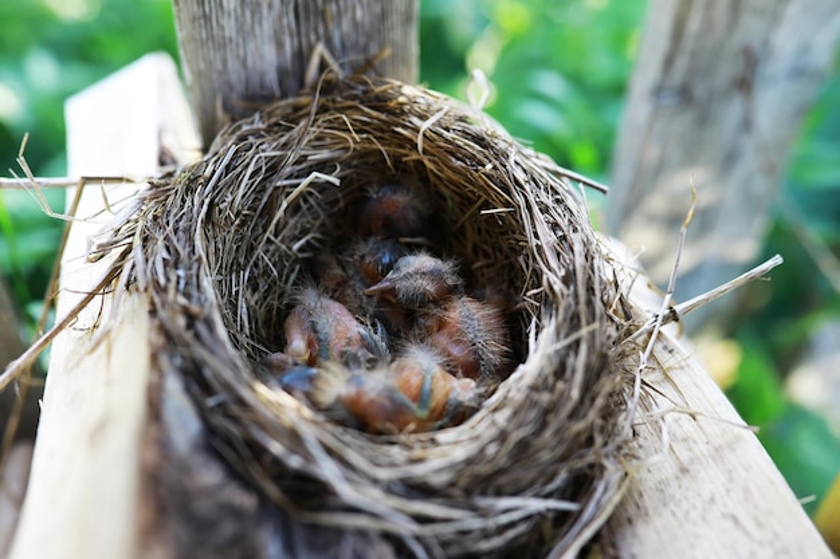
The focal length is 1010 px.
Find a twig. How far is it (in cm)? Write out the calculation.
Position in the image: (662, 313)
Opposite edges: (627, 420), (691, 184)
Apparent span = √((691 − 627)² + (420 − 184)²) = 245 px
Real span ≈ 6.3 cm
Depth = focal length × real span / apparent span = 1010 × 6.3 / 245 = 26.0 cm
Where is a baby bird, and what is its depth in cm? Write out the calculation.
Position in the image: (387, 393)
Opposite edges: (279, 385), (478, 398)
Apparent span = √((478 − 279)² + (398 − 385)²) = 199 px
Real span ≈ 4.8 cm
Depth = focal length × real span / apparent span = 1010 × 4.8 / 199 = 24.4 cm
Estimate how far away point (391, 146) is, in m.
0.311
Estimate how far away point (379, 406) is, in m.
0.241
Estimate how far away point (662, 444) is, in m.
0.238
